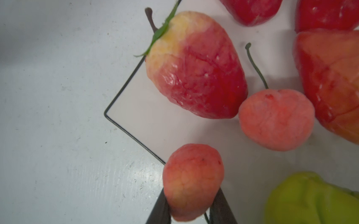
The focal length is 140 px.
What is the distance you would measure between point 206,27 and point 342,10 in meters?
0.083

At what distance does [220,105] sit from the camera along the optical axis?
0.093m

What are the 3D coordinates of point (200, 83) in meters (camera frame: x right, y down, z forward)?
(0.013, -0.016, 0.084)

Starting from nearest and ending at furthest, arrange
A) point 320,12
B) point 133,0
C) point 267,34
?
point 320,12, point 267,34, point 133,0

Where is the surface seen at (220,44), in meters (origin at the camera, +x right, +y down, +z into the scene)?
(0.024, -0.038, 0.083)

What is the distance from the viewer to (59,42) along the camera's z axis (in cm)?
17.8

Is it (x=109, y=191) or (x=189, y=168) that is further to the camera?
(x=109, y=191)

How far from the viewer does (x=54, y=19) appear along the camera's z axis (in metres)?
0.184

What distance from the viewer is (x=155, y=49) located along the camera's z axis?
8.5 cm

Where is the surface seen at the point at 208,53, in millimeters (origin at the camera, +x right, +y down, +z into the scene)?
(17, -32, 81)

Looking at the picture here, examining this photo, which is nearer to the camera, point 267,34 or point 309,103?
point 309,103

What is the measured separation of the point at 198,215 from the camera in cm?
8.0

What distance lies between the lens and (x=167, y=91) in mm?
87

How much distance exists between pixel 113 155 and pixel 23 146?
12.9 centimetres

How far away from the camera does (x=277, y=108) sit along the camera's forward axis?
77 millimetres

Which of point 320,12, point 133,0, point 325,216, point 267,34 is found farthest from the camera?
point 133,0

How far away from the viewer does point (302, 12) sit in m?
0.094

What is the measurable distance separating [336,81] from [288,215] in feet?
0.225

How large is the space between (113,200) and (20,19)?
10.39 inches

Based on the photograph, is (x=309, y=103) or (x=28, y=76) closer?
(x=309, y=103)

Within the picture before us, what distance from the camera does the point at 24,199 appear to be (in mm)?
170

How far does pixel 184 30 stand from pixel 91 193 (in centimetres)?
17.0

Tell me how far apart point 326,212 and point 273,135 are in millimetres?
38
